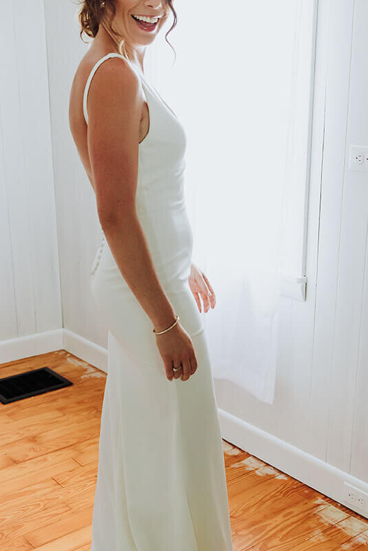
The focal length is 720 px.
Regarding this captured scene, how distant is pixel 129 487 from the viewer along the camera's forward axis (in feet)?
5.48

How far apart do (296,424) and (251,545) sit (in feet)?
1.67

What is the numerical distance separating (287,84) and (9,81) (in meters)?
1.75

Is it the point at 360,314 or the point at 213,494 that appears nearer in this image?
the point at 213,494

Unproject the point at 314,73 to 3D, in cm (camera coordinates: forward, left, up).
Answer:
(226, -40, 62)

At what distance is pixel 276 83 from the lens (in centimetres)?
230

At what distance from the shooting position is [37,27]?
357 cm

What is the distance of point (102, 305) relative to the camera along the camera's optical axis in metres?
1.66

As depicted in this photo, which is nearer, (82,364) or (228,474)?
(228,474)

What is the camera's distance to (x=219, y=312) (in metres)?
2.60

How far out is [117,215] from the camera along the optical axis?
147 cm

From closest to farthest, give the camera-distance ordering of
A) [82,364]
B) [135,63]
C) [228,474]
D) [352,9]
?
[135,63]
[352,9]
[228,474]
[82,364]

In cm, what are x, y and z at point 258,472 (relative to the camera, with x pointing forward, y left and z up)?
(263, -28, -73)

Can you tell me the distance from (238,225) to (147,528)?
1.13 meters

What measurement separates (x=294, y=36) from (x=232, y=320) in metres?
0.95

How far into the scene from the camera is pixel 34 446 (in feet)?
9.37

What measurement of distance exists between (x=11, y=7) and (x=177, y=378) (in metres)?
2.51

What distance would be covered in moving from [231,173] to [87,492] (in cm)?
122

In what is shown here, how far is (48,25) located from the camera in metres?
3.56

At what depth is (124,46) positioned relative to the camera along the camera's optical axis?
1.59 metres

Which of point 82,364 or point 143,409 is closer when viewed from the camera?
point 143,409

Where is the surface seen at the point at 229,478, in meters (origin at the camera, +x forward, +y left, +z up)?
(2.59, -0.17, -0.74)

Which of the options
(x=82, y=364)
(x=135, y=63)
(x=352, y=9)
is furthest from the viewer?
(x=82, y=364)
